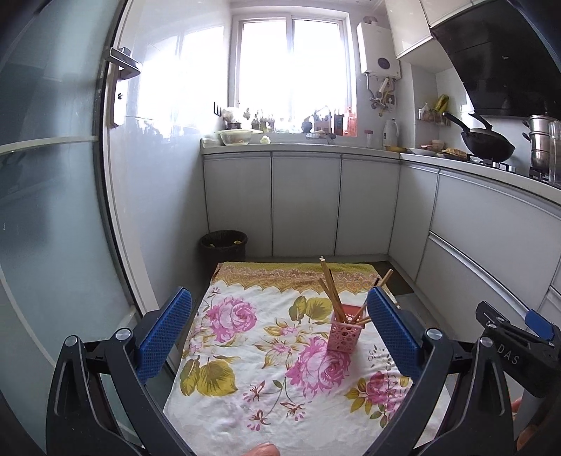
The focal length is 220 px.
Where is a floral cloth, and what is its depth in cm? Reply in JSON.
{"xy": [259, 376], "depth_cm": 38.6}
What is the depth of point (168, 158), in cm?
75.4
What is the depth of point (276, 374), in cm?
39.1
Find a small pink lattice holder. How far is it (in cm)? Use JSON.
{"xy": [343, 334], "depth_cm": 42.8}
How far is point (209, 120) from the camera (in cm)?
123.3
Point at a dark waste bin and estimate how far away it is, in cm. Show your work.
Pixel: (224, 239)
Opposite edges: (201, 256), (245, 246)
Apparent span = sqrt((245 - 201)**2 + (256 - 246)**2) = 45 px
Physical span ~ 23.6 cm
Depth = focal length * physical span / apparent span = 220 * 23.6 / 45 = 115.4 cm
